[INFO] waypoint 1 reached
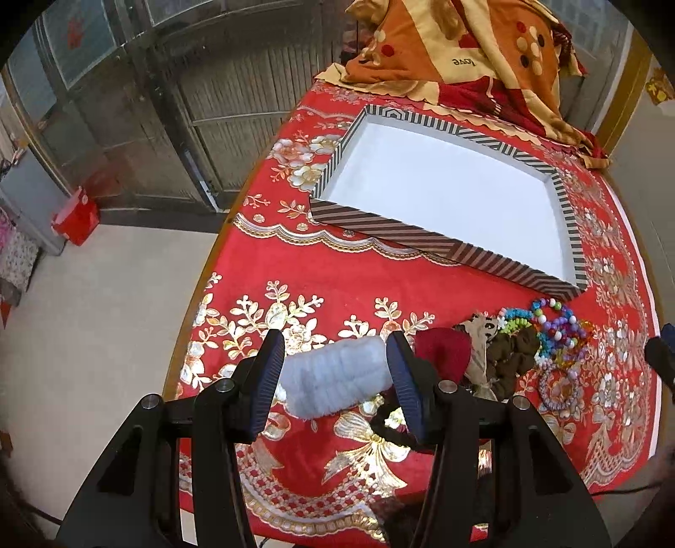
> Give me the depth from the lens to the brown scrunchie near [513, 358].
Approximately 18.0 centimetres
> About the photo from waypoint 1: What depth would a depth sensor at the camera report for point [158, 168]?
Approximately 102.7 centimetres
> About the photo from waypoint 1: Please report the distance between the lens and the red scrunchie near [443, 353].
Approximately 17.7 centimetres
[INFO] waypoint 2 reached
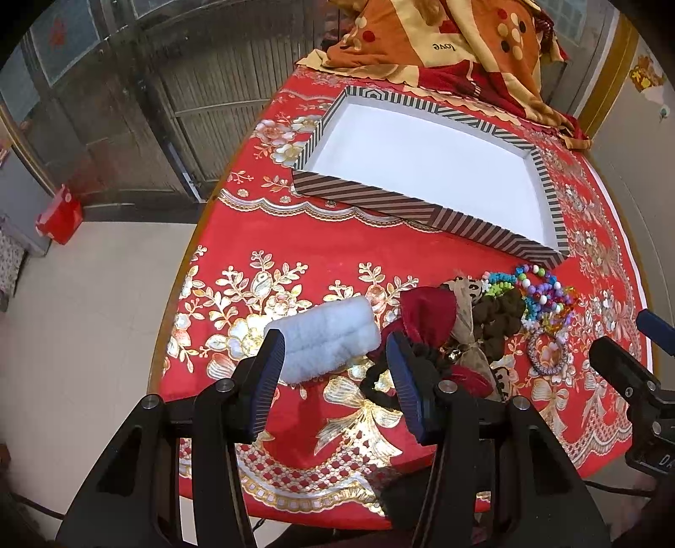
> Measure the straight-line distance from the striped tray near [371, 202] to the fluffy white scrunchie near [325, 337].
Approximately 14.4 centimetres
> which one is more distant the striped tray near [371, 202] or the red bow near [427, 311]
The striped tray
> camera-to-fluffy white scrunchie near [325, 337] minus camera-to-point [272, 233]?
Approximately -7.7 centimetres
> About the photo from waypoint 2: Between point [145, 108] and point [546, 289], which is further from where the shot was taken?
Point [145, 108]
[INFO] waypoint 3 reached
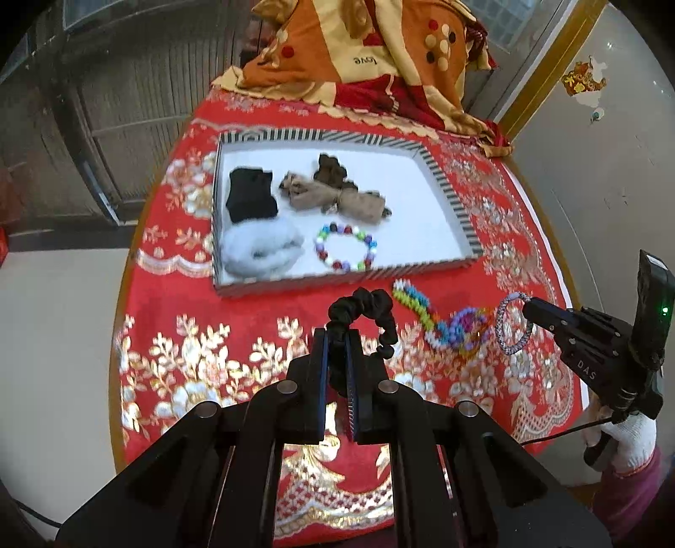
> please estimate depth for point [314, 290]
Approximately 27.0 centimetres
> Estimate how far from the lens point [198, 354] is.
Approximately 21.3 centimetres
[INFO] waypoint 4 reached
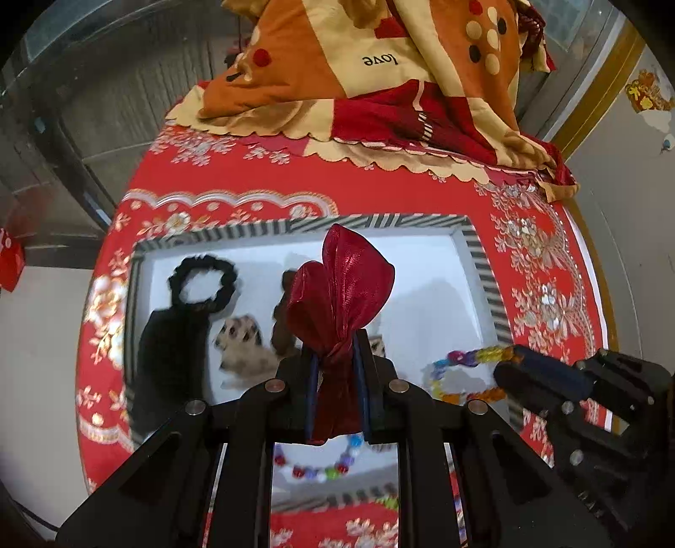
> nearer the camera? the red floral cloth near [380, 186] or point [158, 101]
The red floral cloth near [380, 186]
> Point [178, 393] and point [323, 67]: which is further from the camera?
Point [323, 67]
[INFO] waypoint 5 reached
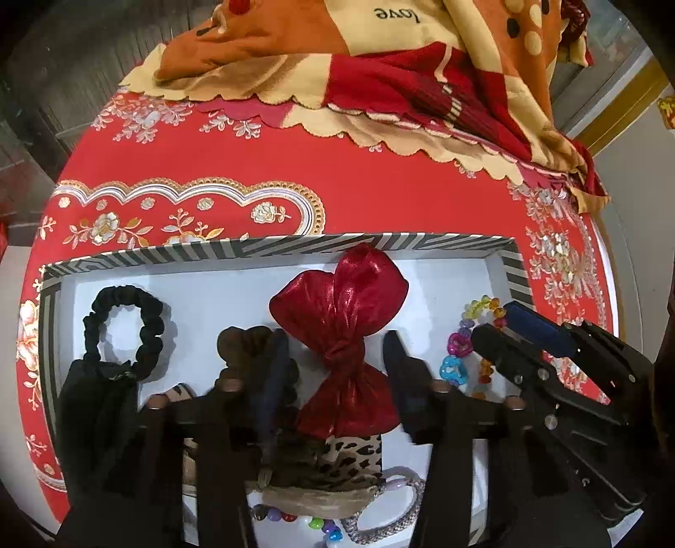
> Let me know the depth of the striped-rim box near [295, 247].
Approximately 13.1 centimetres
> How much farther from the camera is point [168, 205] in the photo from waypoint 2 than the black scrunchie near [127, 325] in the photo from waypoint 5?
116.7 centimetres
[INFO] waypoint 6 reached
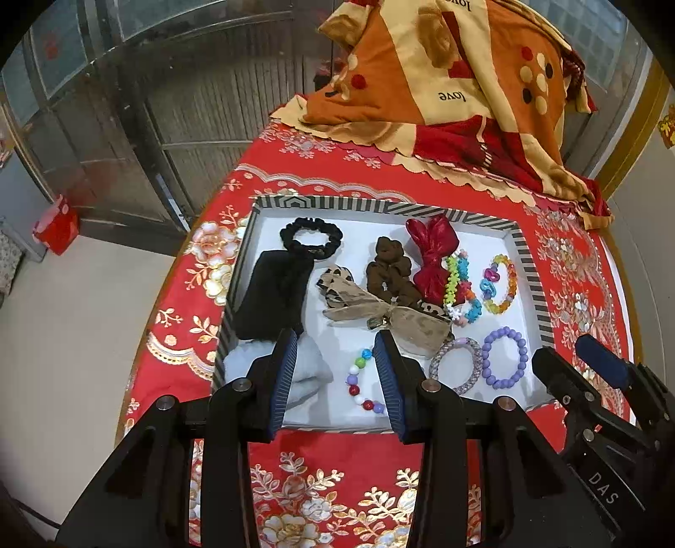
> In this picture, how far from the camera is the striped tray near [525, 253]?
Approximately 25.5 centimetres
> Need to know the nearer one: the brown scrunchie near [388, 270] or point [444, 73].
The brown scrunchie near [388, 270]
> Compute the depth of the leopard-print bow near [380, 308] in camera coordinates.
Approximately 21.9 centimetres
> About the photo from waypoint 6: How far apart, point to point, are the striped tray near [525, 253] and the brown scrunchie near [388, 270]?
Approximately 18.3 centimetres
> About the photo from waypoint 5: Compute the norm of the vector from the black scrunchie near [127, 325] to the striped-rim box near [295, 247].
Approximately 11.9 centimetres
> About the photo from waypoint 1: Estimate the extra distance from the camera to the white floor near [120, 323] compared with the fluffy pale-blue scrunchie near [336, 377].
Approximately 90.3 centimetres
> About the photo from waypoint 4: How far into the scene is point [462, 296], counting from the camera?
Approximately 24.1 centimetres
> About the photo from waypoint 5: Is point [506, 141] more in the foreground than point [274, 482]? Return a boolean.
False
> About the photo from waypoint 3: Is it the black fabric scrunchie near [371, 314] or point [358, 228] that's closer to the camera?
The black fabric scrunchie near [371, 314]
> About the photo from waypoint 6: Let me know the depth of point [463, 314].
Approximately 24.9 centimetres
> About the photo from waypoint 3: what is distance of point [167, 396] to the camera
Approximately 18.7 centimetres
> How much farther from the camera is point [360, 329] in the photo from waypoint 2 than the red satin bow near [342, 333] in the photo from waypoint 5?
5.5 centimetres
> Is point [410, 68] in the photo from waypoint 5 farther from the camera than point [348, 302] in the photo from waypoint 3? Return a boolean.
True
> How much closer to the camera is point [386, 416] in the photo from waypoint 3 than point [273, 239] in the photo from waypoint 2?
18.0 centimetres
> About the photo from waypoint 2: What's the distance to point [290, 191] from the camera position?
Approximately 27.7 centimetres
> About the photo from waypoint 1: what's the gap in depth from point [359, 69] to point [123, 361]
Approximately 54.4 centimetres
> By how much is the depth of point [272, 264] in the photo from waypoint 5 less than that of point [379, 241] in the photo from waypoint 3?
16.7 centimetres
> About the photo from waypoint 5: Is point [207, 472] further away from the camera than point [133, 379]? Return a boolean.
False
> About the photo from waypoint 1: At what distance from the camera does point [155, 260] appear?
Approximately 123.5 centimetres
